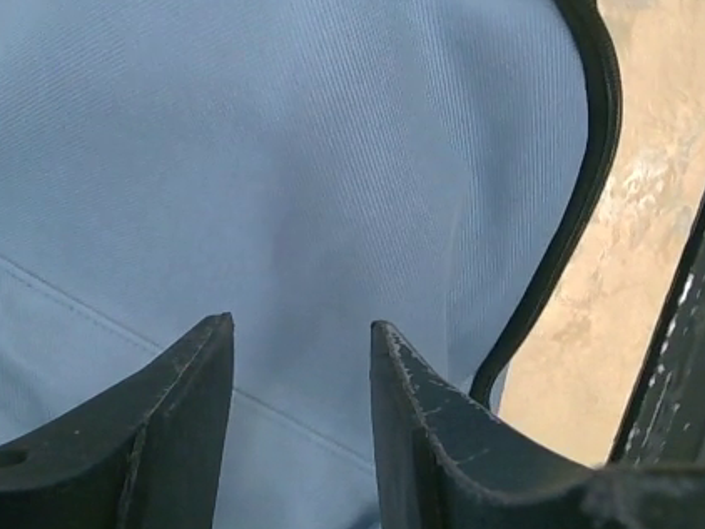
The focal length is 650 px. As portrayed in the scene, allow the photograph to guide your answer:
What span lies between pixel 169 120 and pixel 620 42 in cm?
30.9

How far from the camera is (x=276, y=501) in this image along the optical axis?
0.705ft

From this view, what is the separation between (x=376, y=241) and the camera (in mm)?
197

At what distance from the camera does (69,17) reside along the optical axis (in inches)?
7.11

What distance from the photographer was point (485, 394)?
9.83 inches

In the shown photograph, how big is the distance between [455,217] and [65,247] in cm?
12.8

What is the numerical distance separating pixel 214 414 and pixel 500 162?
11.4 cm

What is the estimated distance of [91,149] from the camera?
0.197 metres

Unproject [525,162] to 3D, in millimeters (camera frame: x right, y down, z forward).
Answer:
(51, -30, 191)

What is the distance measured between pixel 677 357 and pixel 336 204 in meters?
0.287

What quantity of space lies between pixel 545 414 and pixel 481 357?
0.169 metres

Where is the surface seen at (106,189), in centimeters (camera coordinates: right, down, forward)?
(-7.8, -2.4, 20.2)

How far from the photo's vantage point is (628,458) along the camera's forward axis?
385mm

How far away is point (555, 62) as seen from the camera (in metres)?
0.172

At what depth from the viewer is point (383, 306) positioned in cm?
20.8

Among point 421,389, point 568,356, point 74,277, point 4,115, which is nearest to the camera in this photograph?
point 421,389

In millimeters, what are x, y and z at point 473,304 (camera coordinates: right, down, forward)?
(40, 13, 220)

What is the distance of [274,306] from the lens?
0.691 feet

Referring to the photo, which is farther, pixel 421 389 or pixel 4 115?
pixel 4 115

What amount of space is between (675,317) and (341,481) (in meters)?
0.261

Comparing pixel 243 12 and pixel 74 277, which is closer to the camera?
pixel 243 12

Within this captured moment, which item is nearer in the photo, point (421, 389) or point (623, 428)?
point (421, 389)

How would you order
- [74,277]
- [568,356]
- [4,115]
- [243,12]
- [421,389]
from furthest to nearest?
[568,356], [74,277], [4,115], [243,12], [421,389]
